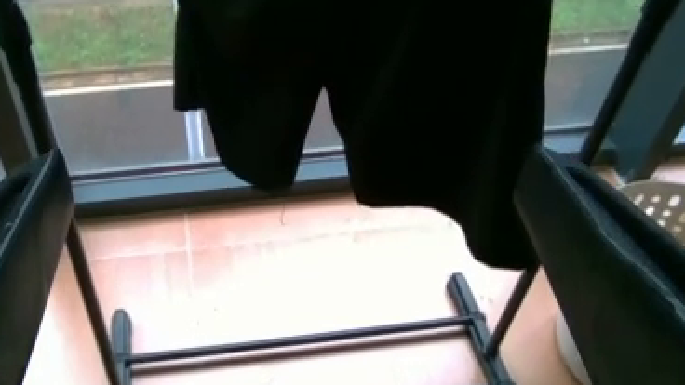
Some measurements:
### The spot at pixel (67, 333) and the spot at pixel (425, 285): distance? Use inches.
Around 33.9 inches.

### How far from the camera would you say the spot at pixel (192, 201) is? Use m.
The camera is 1.563 metres from the spot at pixel (192, 201).

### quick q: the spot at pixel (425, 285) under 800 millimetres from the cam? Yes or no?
no

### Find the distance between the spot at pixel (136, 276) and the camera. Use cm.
Roughly 143.1 centimetres.

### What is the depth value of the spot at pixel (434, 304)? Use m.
Roughly 1.506 metres from the viewpoint.

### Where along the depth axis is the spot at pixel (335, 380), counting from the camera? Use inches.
Close to 53.3 inches.

